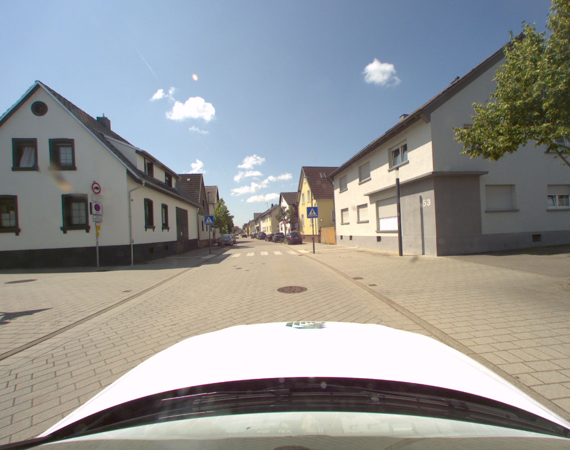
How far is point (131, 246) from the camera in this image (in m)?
13.4

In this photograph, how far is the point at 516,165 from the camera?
11204mm

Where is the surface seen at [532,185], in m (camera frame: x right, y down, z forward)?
(12.42, -1.94, 11.28)

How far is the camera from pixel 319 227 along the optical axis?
2831 cm

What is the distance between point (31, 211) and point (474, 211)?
2192 cm

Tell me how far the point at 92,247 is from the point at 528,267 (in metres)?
18.6

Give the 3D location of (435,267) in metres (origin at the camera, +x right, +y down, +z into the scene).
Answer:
(5.27, 1.46, 8.09)

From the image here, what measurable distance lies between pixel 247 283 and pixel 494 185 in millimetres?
12597

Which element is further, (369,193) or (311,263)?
(369,193)

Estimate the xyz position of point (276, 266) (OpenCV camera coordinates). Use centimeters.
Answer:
(-29, 181, 1061)

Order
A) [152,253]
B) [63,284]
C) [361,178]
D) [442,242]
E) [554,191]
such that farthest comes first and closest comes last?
[361,178]
[152,253]
[554,191]
[442,242]
[63,284]

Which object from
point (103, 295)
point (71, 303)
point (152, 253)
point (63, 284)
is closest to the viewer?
point (71, 303)

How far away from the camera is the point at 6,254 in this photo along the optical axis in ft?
43.2

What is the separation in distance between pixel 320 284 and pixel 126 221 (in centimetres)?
1156

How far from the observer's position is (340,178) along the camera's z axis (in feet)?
73.4

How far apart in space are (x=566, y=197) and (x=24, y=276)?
26.3 meters

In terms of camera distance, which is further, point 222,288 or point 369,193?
point 369,193

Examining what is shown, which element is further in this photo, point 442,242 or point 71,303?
point 442,242

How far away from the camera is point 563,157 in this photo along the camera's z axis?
470 centimetres

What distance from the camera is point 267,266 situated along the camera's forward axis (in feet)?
35.7

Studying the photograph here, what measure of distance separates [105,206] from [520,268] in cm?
1795

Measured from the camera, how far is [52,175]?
43.8 feet

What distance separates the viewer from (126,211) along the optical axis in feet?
44.0
